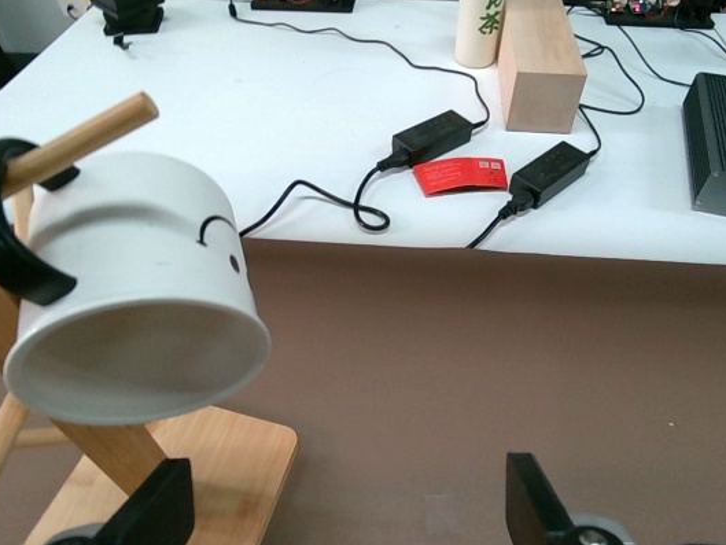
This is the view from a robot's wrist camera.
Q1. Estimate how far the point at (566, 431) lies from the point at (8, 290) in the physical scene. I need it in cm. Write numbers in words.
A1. Forty-one centimetres.

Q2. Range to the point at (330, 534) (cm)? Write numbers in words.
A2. Forty centimetres.

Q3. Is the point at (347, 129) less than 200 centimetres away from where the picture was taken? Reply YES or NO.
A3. YES.

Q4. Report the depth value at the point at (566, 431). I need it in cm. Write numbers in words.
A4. Forty-four centimetres.

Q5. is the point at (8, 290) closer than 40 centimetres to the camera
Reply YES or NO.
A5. YES.

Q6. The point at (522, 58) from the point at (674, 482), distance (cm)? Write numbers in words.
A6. Fifty-four centimetres.

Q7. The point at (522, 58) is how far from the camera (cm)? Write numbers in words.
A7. Seventy centimetres.

